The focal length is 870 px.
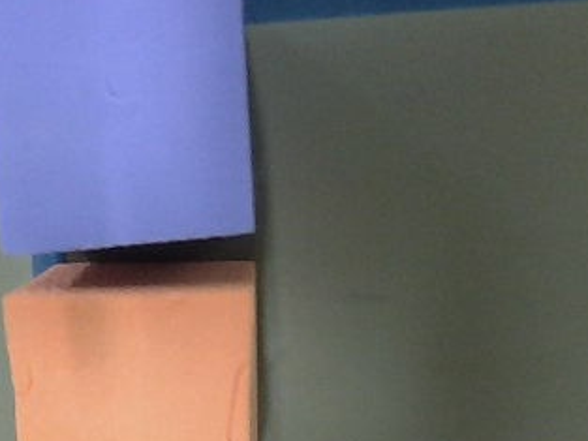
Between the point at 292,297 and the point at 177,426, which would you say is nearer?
the point at 177,426

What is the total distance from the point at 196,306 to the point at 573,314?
0.107 meters

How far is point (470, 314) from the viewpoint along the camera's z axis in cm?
24.2

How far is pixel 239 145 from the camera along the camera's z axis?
18.8cm

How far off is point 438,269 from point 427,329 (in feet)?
0.055

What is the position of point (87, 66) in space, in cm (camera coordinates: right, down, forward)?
(-4.4, -3.3, 18.7)

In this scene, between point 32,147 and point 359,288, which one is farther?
point 359,288

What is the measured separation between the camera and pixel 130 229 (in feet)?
0.619

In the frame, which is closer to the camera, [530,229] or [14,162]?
[14,162]

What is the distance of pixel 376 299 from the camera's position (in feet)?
0.793

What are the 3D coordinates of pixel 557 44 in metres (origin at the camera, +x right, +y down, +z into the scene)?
(0.068, -0.045, 0.240)

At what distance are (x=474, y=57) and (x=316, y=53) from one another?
41 mm

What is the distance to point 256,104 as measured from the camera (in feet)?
0.790

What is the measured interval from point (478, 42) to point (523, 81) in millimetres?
16

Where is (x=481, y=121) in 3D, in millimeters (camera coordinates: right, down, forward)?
(49, -26, 238)

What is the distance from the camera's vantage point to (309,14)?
24.0 centimetres

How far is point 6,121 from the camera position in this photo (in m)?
0.187

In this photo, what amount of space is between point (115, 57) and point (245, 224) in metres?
0.045

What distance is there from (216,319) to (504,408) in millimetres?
92

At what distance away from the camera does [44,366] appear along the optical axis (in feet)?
0.653

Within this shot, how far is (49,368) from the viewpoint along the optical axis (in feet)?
0.654
